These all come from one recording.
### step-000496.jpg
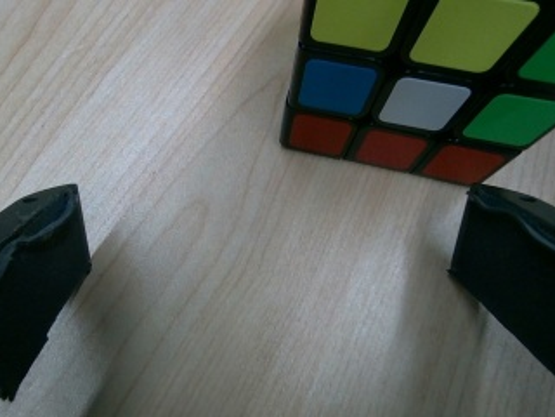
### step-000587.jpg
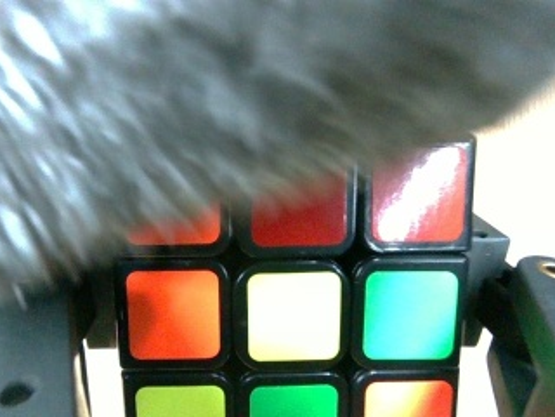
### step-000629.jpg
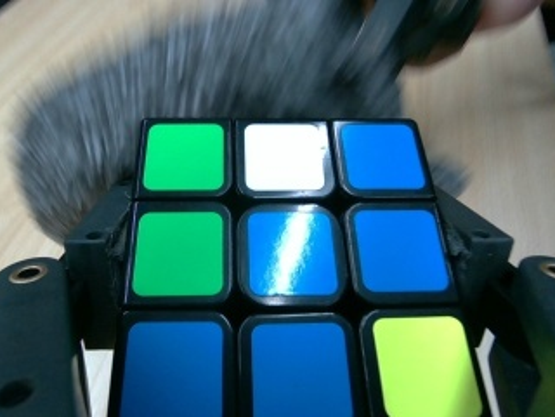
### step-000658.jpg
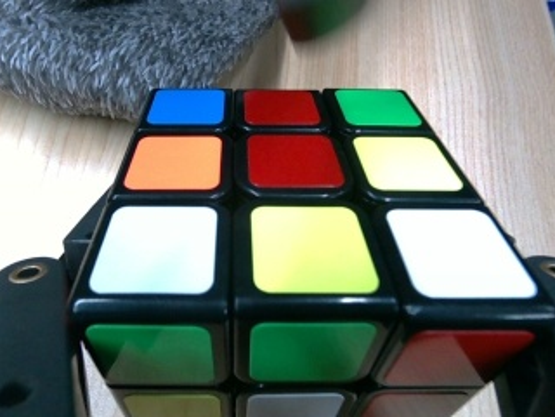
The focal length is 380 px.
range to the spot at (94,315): 47 mm.
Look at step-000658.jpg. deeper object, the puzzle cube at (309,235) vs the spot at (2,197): The spot at (2,197).
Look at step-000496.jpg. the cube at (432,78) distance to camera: 72 mm.
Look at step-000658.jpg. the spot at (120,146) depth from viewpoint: 136 mm.
